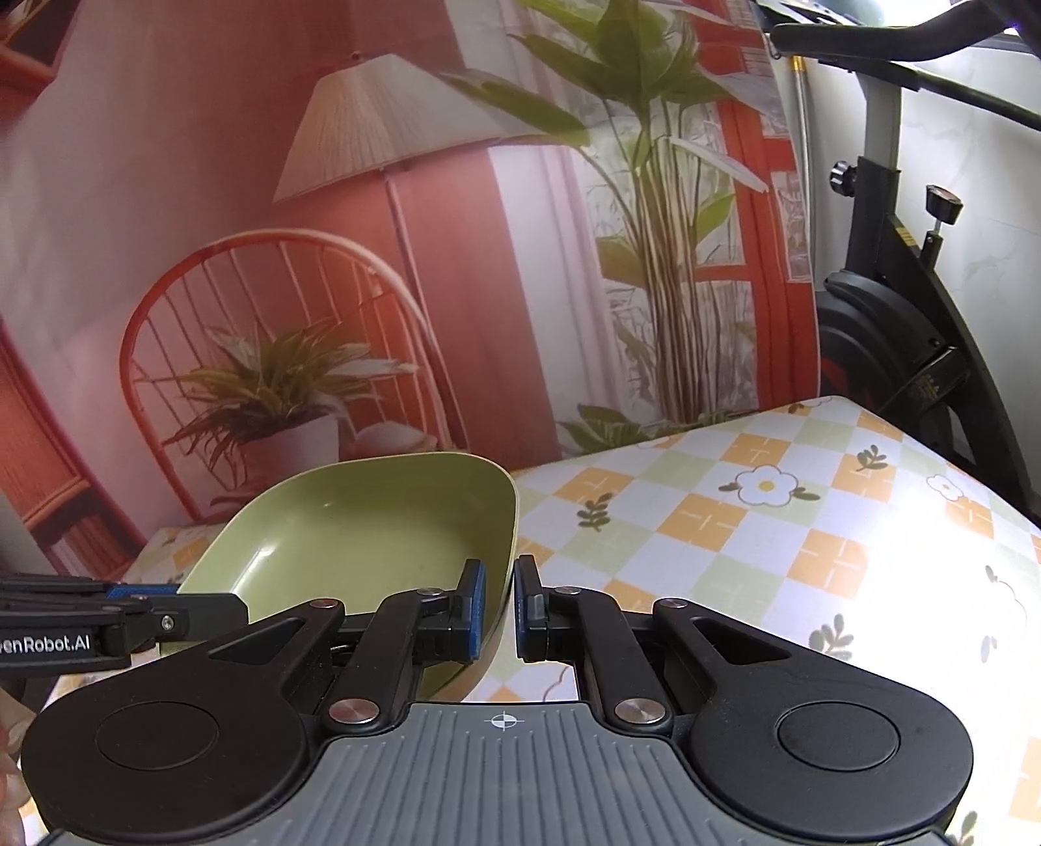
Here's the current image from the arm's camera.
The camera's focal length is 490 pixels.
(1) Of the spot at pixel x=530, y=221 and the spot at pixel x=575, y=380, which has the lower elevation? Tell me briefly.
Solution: The one that's lower is the spot at pixel x=575, y=380.
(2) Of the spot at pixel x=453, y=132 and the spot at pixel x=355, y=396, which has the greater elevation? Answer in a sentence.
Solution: Of the spot at pixel x=453, y=132 and the spot at pixel x=355, y=396, the spot at pixel x=453, y=132 is higher.
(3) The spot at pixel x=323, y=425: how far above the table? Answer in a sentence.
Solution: Measured up from the table, the spot at pixel x=323, y=425 is at 0.062 meters.
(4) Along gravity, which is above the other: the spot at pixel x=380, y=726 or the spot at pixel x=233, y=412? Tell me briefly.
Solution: The one that's higher is the spot at pixel x=380, y=726.
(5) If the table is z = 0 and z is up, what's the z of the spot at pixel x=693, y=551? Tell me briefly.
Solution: The spot at pixel x=693, y=551 is 0.000 meters above the table.
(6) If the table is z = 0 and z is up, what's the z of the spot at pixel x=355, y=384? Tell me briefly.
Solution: The spot at pixel x=355, y=384 is 0.101 meters above the table.
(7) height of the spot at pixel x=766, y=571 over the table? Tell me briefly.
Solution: The spot at pixel x=766, y=571 is 0.000 meters above the table.
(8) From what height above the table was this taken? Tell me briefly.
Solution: The lens's height over the table is 0.271 meters.
